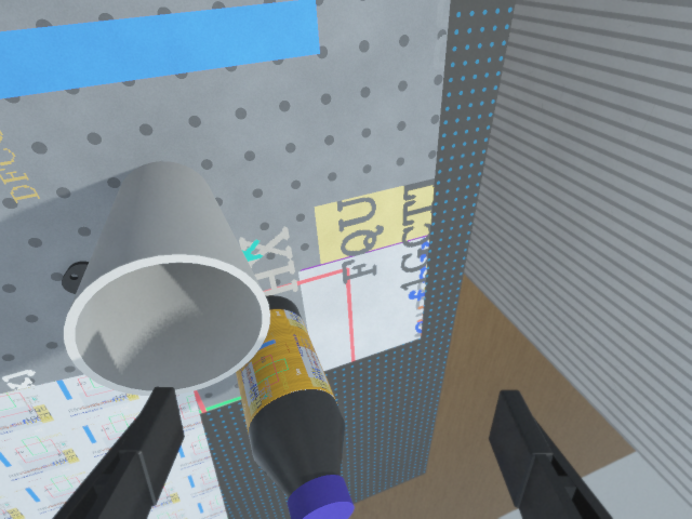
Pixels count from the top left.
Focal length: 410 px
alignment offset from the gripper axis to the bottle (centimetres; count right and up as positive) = [-2.3, -6.9]
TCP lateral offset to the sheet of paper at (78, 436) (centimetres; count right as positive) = -18.9
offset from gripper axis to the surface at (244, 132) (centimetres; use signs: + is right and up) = [-5.0, +6.2]
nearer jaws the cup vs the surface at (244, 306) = surface at (244, 306)
